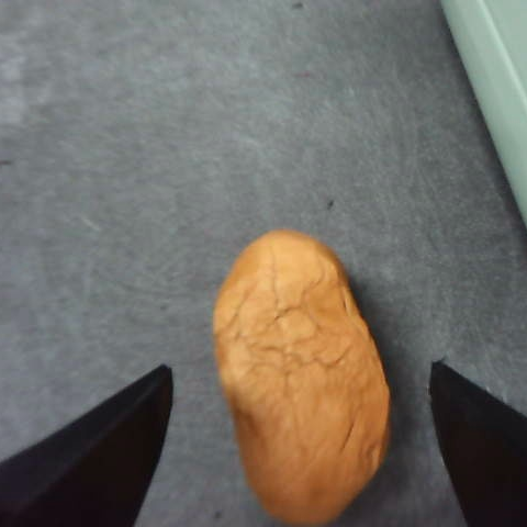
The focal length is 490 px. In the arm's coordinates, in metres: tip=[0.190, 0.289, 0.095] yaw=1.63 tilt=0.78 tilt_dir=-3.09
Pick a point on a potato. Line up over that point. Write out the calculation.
Potato: at (301, 430)
Spot straight below the gripper: (302, 394)
Offset right in the image ≈ -0.001 m
Offset up in the image ≈ -0.010 m
Image right, in the arm's axes = (cos(yaw), sin(yaw)) = (cos(1.63), sin(1.63)) = (-0.059, 0.998)
Image up, in the arm's axes = (-sin(yaw), cos(yaw)) = (-0.998, -0.059)
Move = offset right × image right + offset up × image up = -0.001 × (-0.059, 0.998) + (-0.010) × (-0.998, -0.059) = (0.010, 0.000) m
New position = tip + move = (0.190, 0.289) + (0.010, 0.000) = (0.200, 0.289) m
Distance to move = √(0.010² + 0.000²) = 0.010 m
Lined up already (within 0.02 m)? 0.010 < 0.02, so yes
